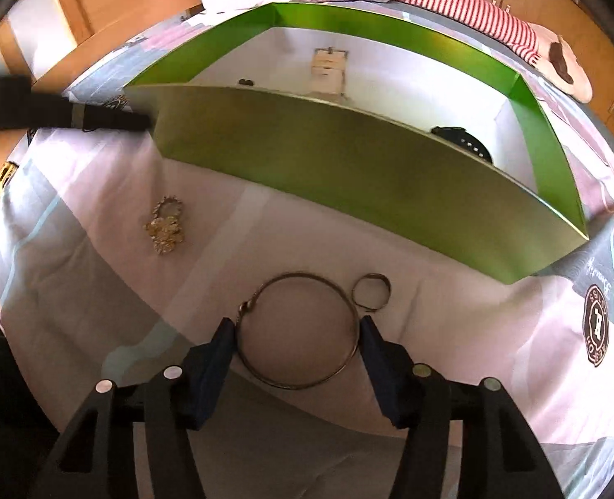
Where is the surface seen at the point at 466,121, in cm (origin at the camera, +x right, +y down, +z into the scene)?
(16.0, -12.9, 19.6)

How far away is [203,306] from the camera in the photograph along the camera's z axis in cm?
12.6

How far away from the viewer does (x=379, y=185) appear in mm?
115

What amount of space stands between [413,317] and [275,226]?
3.60 inches

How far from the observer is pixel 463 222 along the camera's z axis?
0.354 feet

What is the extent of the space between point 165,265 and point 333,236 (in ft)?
0.331

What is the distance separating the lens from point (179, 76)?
0.145m

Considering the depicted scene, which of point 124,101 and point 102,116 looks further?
point 124,101

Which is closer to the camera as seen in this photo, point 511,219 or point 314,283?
point 511,219

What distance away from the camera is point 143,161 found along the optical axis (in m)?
0.171

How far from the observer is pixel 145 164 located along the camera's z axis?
0.170m

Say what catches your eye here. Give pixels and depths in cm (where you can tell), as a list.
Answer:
- green box [344, 162]: 11.1 cm
- striped stuffed toy [488, 17]
- cream watch [329, 71]: 12.9 cm
- small ring [370, 292]
- bedsheet [95, 319]: 11.9 cm
- black band [463, 143]

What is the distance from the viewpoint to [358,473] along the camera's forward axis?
3.51 inches

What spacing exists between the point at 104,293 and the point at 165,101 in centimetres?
12.6

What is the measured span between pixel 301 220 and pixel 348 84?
0.164 metres

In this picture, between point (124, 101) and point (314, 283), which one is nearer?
point (314, 283)

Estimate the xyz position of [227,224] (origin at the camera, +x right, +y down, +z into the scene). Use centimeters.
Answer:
(-4.7, -1.5, 14.6)

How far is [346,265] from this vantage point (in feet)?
0.446
